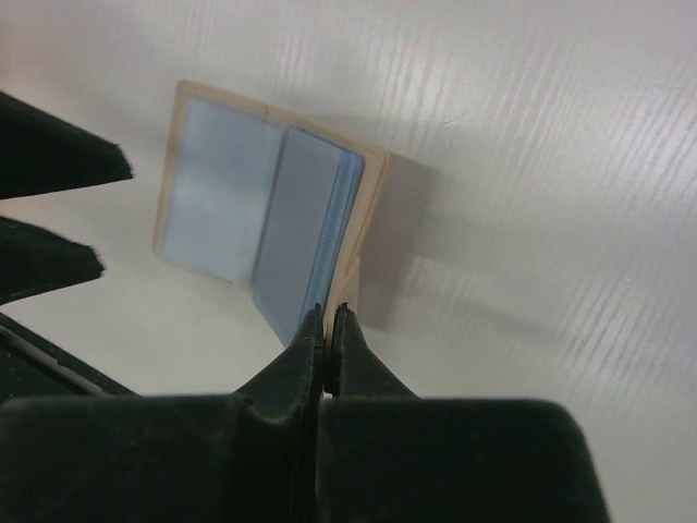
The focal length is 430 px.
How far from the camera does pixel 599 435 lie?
19.5 centimetres

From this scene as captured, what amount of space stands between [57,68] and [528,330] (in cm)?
32.1

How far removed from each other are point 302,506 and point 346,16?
0.201 m

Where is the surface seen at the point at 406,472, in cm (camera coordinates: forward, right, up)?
(3.0, 0.4, -1.5)

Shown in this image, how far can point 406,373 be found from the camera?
0.225 m

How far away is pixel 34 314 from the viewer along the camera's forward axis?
33.5 centimetres

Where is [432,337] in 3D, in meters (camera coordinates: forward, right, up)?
(0.215, 0.041, -0.037)

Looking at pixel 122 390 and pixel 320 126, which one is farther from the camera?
pixel 122 390

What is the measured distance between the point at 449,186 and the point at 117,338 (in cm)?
25.5

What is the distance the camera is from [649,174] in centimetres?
16.7

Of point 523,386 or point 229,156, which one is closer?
point 523,386

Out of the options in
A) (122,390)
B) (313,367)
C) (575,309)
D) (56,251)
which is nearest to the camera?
(313,367)

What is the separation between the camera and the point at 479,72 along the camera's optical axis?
7.17 inches

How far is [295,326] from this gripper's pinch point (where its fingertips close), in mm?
37

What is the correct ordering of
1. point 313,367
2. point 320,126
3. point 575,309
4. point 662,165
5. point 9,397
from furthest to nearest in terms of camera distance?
point 9,397
point 320,126
point 575,309
point 662,165
point 313,367

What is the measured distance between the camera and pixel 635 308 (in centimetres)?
17.8

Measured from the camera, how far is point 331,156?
17.3 centimetres

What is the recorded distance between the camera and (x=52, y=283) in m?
0.136

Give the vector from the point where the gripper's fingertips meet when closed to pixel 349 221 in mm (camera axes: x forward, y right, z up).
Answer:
(16, 5, 36)

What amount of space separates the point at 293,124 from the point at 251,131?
0.081ft

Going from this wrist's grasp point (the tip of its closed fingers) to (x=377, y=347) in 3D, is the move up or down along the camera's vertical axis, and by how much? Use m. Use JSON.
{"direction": "down", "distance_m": 0.024}

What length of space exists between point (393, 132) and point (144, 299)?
0.199m

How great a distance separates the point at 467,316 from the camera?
206 mm

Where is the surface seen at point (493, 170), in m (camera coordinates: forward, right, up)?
(0.188, 0.063, 0.041)

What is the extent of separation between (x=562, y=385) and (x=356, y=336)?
0.130 meters

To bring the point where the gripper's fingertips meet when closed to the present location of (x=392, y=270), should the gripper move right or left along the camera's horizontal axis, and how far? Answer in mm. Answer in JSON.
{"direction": "right", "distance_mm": 27}

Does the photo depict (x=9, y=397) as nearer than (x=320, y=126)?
No
